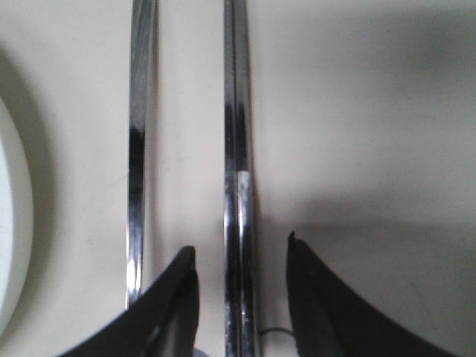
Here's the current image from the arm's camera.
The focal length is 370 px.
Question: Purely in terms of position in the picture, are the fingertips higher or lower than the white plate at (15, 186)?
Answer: lower

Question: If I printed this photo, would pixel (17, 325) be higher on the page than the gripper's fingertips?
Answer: no

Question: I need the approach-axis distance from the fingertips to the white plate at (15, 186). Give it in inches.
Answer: approximately 1.1 in

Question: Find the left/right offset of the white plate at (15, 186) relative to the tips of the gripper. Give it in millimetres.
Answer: left 84 mm

